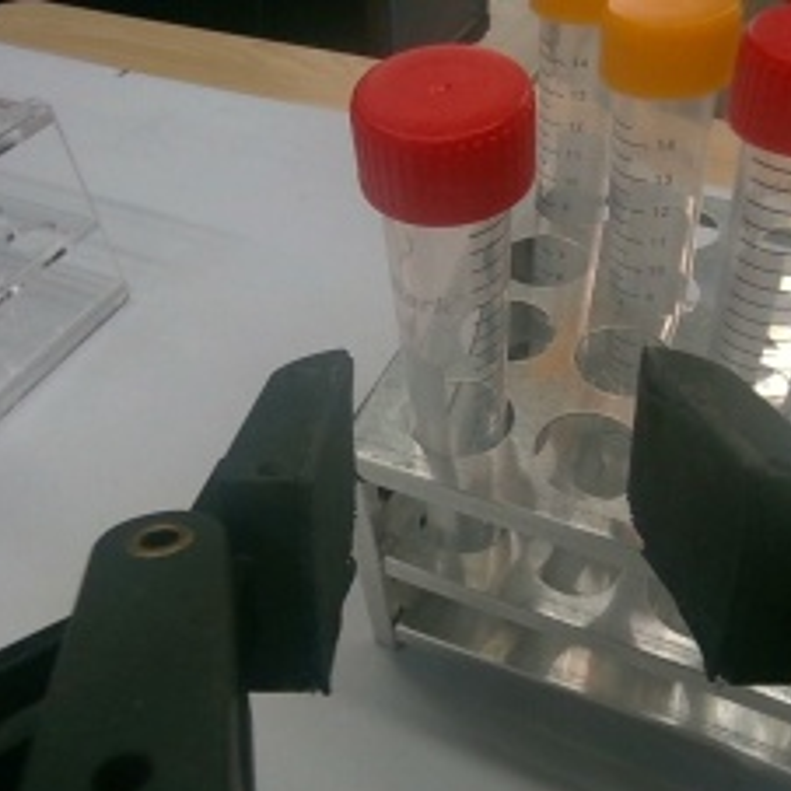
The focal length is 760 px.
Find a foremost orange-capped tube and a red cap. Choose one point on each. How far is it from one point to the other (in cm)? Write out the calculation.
Foremost orange-capped tube: pixel (670, 40), depth ≈ 11.0 cm
Red cap: pixel (442, 96), depth ≈ 8.3 cm
Difference across the image ≈ 3.9 cm
Depth difference = 11.0 − 8.3 = 2.7 cm
Straight-line distance = √(difference across the image² + depth difference²) = √(3.9² + 2.7²) = 4.7 cm
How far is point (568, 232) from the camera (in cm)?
16.8
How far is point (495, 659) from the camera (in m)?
0.165
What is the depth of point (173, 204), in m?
0.314
